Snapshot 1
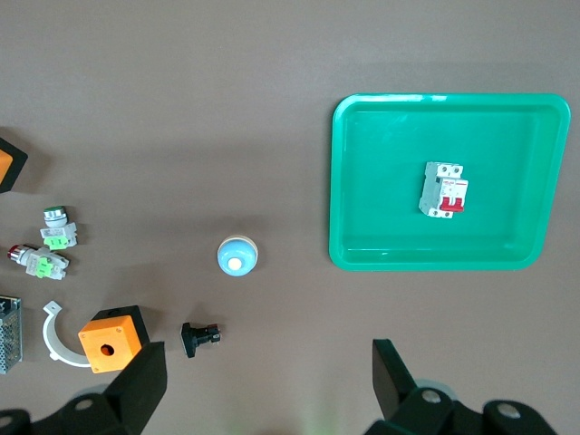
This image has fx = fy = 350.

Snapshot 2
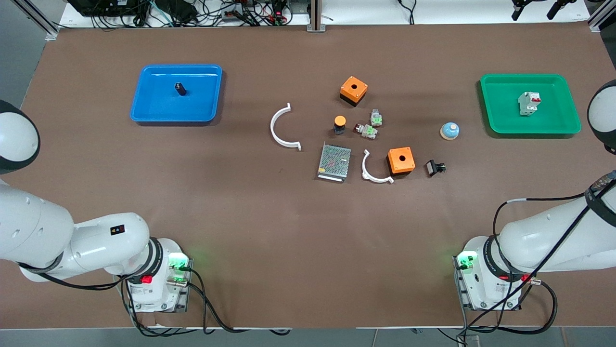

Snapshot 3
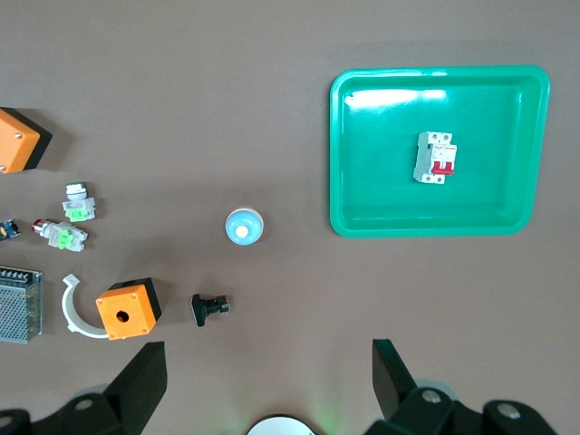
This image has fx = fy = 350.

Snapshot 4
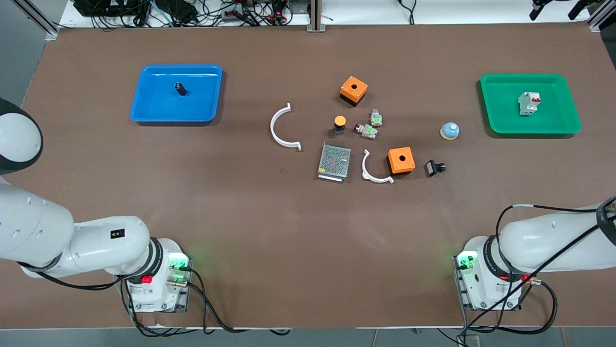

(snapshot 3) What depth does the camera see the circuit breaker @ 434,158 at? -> Approx. 51.5 centimetres.
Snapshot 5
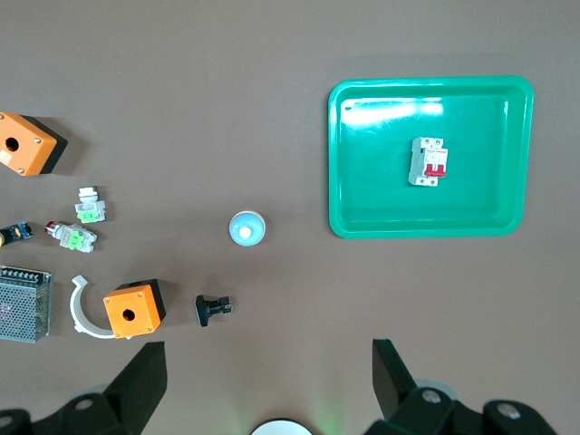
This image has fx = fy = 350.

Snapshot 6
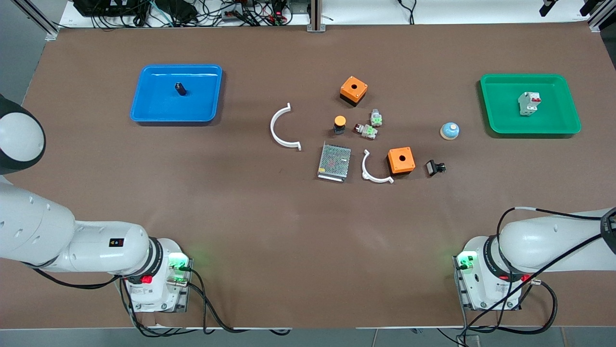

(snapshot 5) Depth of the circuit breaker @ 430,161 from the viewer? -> Approx. 54.7 centimetres.
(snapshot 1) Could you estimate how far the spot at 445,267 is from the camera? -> Approx. 55.3 centimetres.
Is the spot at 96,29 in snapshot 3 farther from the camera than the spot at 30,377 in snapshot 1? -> No.
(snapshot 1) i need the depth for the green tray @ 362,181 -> Approx. 53.9 centimetres.
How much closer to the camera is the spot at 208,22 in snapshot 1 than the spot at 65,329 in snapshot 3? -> 18.7 centimetres.
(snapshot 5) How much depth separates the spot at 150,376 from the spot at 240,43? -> Approx. 44.7 centimetres.
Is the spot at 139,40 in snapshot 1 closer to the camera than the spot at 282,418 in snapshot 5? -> Yes.
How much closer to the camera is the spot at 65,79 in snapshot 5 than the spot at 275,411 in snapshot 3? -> 11.3 centimetres.
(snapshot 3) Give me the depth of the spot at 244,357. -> Approx. 67.5 centimetres.
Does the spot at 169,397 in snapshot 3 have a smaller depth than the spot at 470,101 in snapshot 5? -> No.
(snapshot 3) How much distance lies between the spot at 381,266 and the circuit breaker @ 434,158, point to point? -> Approx. 21.4 centimetres.
